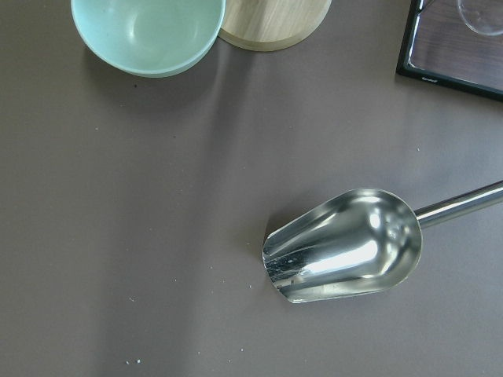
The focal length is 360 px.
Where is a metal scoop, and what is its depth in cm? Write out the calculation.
Position in the image: (346, 256)
Edges: (377, 189), (393, 286)
Size in pixels = sqrt((393 - 377)^2 + (286 - 189)^2) = 98 px
Real size ≈ 9.5 cm
Depth = focal length * real size / size in pixels = 360 * 9.5 / 98 = 34.9 cm
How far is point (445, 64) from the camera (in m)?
0.382
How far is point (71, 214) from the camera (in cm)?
36.2
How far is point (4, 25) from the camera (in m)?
0.368
